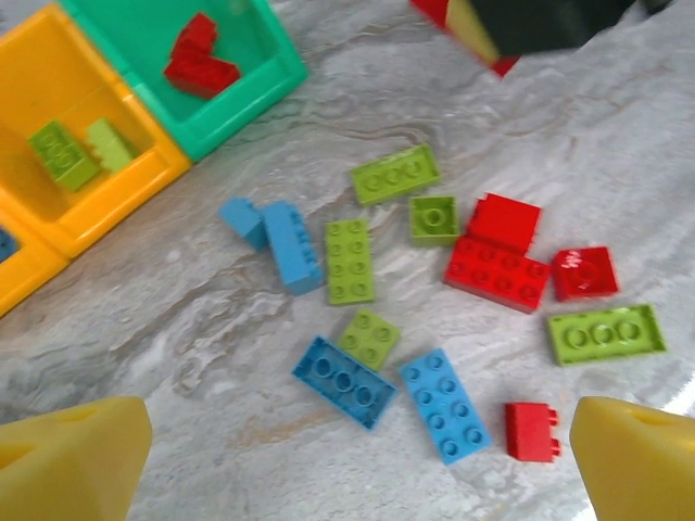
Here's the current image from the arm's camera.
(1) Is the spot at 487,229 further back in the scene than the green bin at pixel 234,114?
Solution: No.
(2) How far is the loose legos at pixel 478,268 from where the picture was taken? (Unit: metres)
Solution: 0.287 m.
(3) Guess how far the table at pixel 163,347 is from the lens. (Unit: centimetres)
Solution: 32.1 cm.
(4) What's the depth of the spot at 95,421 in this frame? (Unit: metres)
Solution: 0.077 m.
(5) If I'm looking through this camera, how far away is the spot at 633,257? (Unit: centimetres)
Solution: 29.2 cm.
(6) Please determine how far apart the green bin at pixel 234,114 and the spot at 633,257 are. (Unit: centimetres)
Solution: 31.5 cm.
